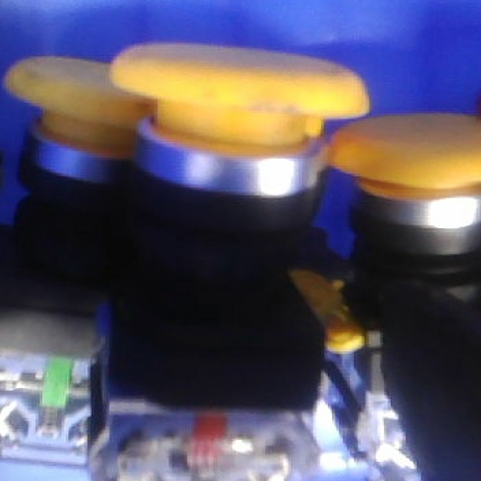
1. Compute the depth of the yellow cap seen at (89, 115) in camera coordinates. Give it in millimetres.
118 millimetres
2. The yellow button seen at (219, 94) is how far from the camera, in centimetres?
9 centimetres
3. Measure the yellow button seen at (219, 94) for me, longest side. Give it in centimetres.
4 centimetres
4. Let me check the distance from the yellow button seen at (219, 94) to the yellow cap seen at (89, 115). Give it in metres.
0.03 metres
